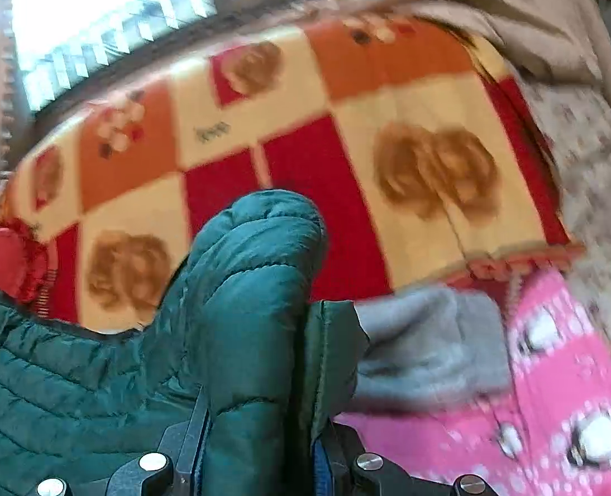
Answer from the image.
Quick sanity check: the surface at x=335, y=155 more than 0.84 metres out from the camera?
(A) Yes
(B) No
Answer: (B)
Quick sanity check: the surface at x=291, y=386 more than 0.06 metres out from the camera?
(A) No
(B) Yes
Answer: (B)
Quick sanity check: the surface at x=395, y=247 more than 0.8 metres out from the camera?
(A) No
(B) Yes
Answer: (A)
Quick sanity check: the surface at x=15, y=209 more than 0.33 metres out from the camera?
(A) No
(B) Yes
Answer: (B)
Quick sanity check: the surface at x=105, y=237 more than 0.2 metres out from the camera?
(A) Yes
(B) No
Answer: (A)
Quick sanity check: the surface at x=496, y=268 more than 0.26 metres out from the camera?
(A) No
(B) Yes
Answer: (B)
